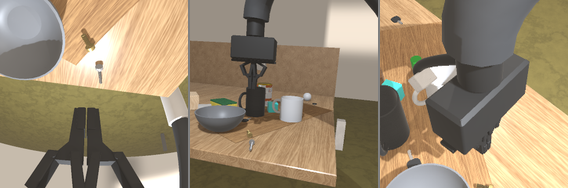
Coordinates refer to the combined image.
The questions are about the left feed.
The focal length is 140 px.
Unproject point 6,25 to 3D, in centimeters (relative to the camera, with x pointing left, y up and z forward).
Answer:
(14.0, 10.9, 16.7)

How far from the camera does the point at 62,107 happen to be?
63.18 inches

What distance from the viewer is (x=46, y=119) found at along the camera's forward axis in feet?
6.190

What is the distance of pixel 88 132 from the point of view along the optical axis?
9.5 cm

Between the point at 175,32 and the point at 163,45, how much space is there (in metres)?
0.033

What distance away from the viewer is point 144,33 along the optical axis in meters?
0.195

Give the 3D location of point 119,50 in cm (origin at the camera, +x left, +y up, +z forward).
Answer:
(-4.5, 7.5, 22.4)

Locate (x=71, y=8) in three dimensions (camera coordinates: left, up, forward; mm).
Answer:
(30, 119, 162)

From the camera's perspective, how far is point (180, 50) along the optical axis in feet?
0.707

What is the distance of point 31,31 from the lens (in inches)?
7.19

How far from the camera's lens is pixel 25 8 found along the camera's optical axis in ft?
0.496

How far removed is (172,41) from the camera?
8.00 inches

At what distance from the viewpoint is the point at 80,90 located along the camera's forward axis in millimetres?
1336

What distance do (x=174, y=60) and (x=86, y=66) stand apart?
180 mm

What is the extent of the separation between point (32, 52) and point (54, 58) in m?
0.055
